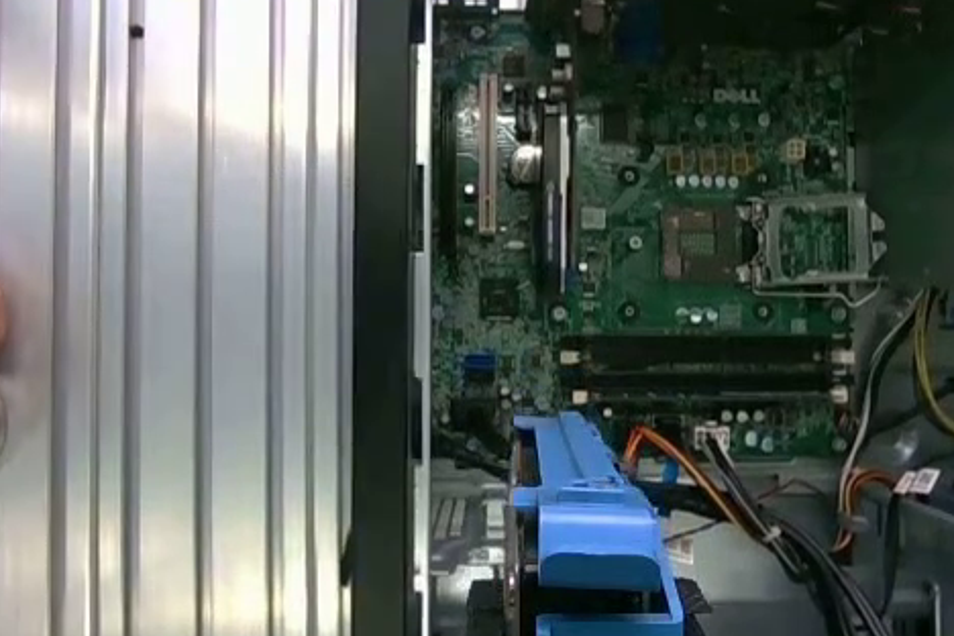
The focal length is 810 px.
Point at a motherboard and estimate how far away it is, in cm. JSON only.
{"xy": [655, 225], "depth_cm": 44.8}
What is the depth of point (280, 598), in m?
0.45
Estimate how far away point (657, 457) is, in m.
0.41
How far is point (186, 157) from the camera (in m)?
0.46
